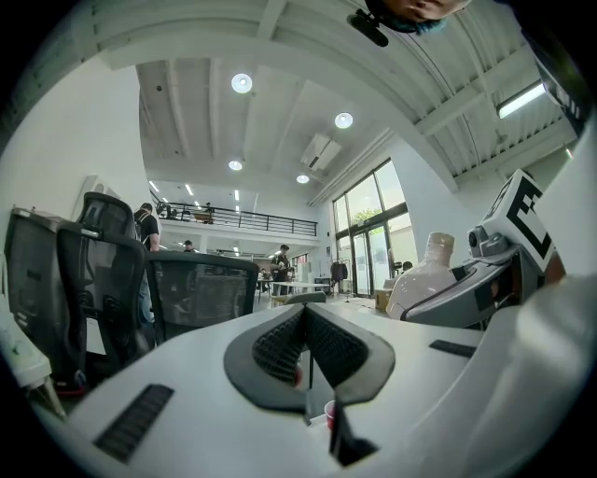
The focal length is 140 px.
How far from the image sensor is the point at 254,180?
510.7 centimetres

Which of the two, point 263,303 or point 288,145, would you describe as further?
point 288,145

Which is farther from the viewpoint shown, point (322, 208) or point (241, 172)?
point (322, 208)

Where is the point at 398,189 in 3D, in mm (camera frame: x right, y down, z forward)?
(2847, -1337, 3457)

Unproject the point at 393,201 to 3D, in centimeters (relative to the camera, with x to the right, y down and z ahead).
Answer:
(272.7, -100.2, 361.5)

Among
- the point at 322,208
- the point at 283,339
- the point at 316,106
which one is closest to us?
the point at 283,339

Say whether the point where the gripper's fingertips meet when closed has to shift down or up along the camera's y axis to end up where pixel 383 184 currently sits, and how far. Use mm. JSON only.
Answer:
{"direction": "up", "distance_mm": 1665}

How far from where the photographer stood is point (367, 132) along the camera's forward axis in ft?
11.739

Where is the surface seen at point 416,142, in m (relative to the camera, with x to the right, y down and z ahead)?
(1.499, -1.198, 1.295)

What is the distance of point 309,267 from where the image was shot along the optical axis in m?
5.984

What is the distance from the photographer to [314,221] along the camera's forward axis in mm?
6406

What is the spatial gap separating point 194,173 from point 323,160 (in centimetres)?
457.9

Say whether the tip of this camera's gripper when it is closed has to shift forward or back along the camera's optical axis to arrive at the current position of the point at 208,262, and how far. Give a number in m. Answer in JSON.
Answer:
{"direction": "forward", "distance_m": 0.348}

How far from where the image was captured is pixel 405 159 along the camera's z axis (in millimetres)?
2993

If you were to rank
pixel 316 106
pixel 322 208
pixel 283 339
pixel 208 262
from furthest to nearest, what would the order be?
pixel 322 208, pixel 316 106, pixel 208 262, pixel 283 339

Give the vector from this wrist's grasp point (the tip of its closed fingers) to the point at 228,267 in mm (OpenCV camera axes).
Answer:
(-284, 70, 392)

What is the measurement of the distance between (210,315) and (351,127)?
5096 mm

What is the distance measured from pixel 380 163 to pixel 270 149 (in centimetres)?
367.8

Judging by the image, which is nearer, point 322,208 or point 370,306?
point 370,306

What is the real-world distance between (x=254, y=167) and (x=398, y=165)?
4909 mm

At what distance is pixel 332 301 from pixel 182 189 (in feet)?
20.845

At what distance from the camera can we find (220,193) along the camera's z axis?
15.524ft

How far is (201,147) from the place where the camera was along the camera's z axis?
3.776 metres

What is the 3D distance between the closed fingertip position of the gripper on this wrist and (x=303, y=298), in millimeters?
663

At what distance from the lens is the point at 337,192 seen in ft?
18.379

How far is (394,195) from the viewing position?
3.594 m

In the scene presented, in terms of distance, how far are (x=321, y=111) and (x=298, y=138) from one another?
3.655ft
